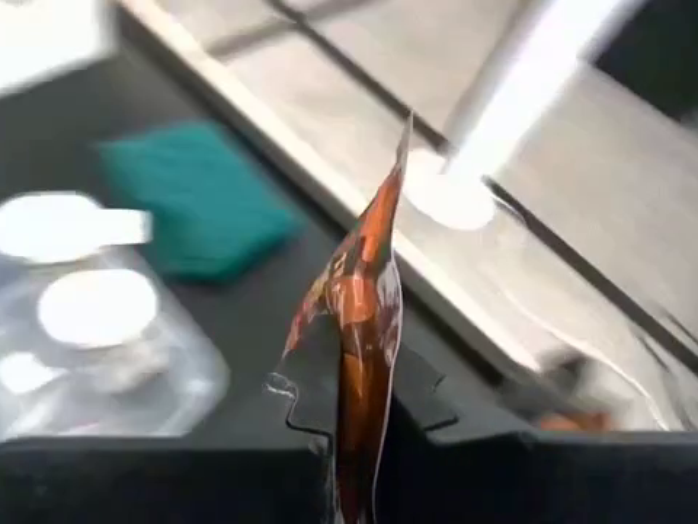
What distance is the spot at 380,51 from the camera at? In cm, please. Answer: ~204.7 centimeters
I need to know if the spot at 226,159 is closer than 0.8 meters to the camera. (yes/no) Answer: Yes
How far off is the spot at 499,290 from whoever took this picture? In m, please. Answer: ~1.564 meters
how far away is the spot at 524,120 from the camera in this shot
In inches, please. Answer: ~54.0 inches
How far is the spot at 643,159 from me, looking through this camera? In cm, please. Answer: ~211.1 centimeters
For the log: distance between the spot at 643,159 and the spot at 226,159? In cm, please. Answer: ~217.8 centimeters
